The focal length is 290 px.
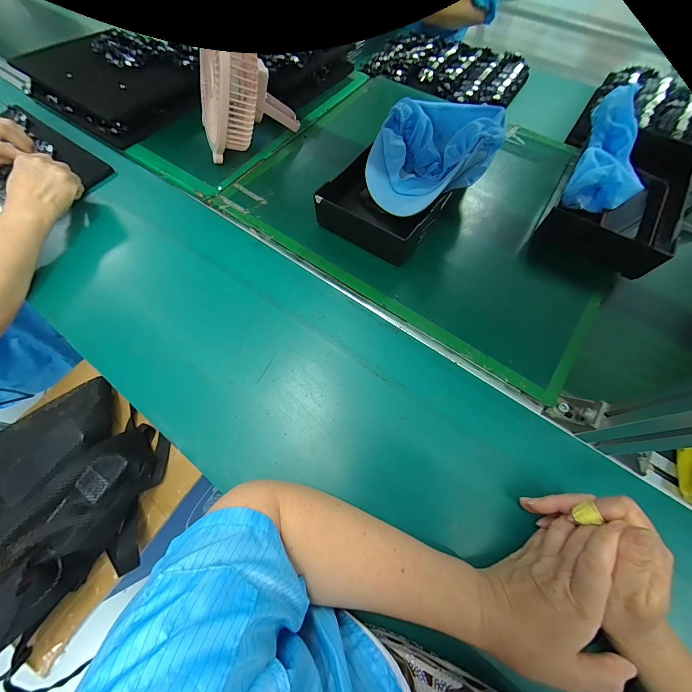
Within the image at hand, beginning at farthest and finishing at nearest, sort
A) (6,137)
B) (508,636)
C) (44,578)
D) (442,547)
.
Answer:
(6,137) → (44,578) → (442,547) → (508,636)

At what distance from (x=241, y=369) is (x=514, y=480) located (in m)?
0.36

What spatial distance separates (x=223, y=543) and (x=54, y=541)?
14.05 inches

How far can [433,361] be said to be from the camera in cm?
40.0

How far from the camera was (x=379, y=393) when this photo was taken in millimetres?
384

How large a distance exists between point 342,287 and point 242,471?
283 mm

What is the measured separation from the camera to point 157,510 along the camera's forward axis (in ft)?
1.52

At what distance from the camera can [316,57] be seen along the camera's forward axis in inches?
23.13

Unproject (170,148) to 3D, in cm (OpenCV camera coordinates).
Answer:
(-33.2, -37.4, 55.7)

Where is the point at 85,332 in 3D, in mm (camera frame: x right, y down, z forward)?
(-372, -19, 422)

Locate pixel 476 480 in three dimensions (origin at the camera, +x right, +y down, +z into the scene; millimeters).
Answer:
(150, 155, 339)

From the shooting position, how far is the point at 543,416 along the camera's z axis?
36.3cm

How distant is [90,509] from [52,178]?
498 millimetres

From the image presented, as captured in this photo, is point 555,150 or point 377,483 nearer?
point 377,483

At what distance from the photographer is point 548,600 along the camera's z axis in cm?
24.0

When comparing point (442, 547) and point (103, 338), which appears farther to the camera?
point (103, 338)

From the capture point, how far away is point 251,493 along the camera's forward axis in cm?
26.8

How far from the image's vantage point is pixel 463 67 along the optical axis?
63.9 cm

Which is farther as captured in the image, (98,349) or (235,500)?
(98,349)

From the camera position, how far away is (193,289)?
45.4 centimetres

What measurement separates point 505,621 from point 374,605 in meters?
0.11

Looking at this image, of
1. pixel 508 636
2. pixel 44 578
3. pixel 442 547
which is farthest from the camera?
pixel 44 578

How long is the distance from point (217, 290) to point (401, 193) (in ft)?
1.06
